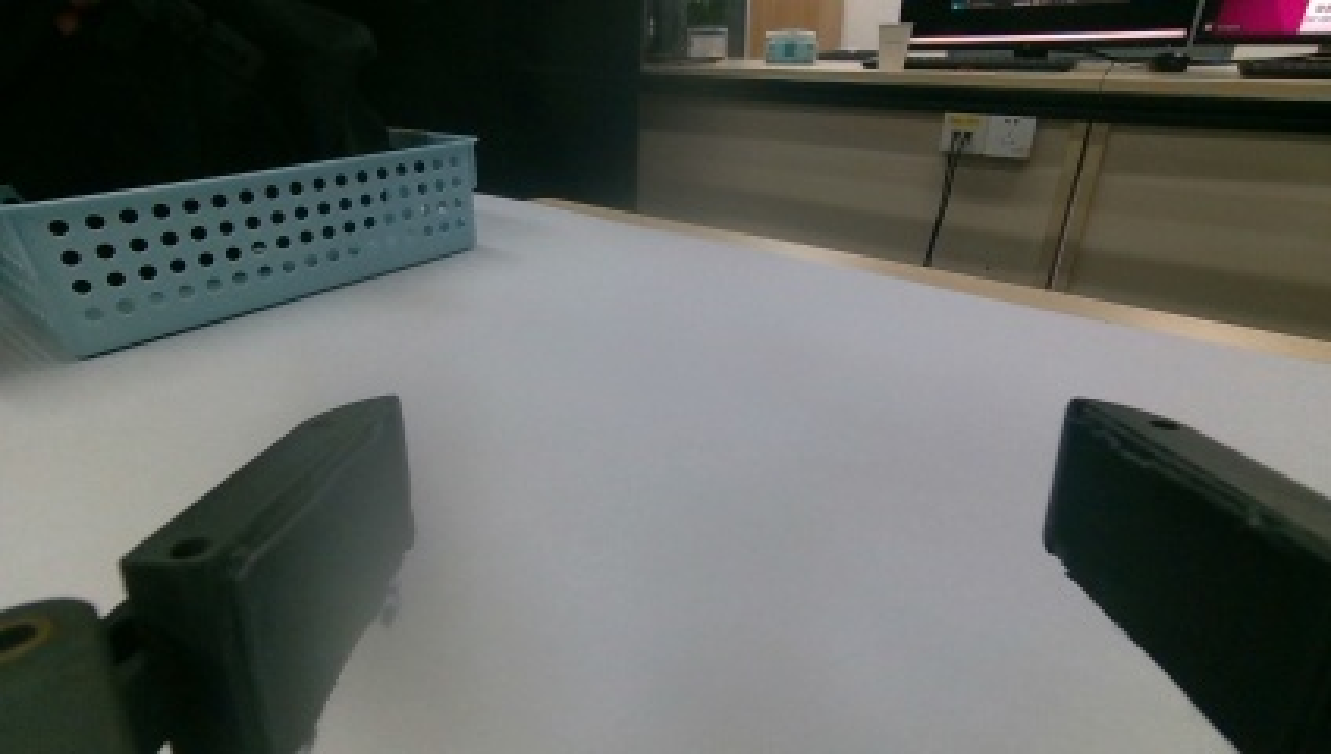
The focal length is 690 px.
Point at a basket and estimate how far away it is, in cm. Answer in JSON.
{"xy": [130, 265], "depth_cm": 36.3}
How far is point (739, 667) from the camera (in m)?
0.188
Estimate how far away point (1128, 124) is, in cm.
122.0
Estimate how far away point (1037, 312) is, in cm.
41.0
